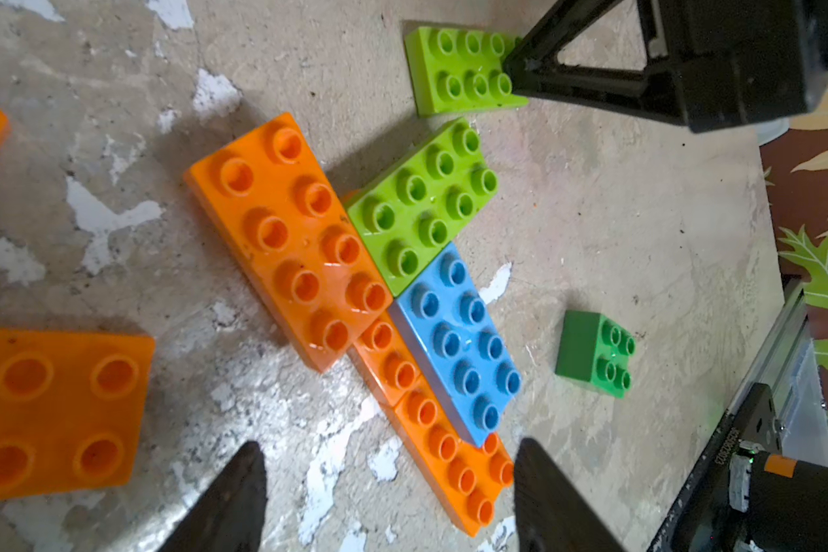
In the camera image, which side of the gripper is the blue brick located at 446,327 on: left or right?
right

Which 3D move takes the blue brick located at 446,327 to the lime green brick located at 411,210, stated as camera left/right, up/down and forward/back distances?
left by 12 mm / up by 38 mm / back by 2 mm

